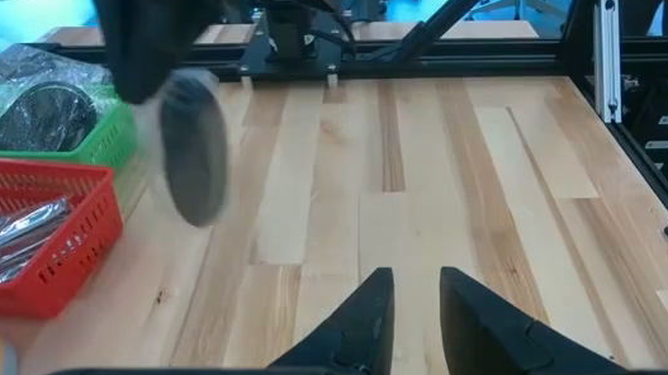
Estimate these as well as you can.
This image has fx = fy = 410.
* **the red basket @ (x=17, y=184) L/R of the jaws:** left
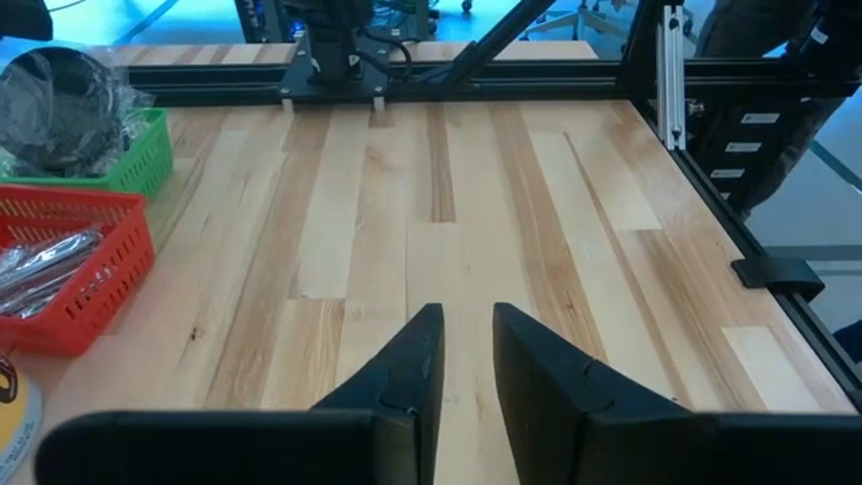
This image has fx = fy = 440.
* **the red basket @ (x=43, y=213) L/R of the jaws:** left
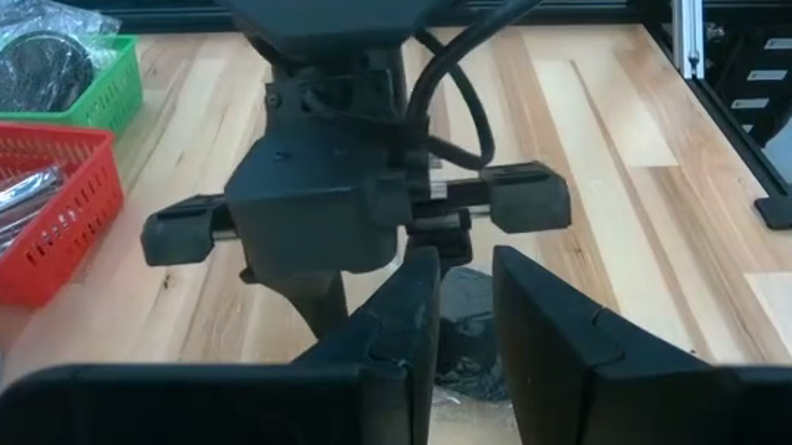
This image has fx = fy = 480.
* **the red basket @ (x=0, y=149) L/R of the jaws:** left
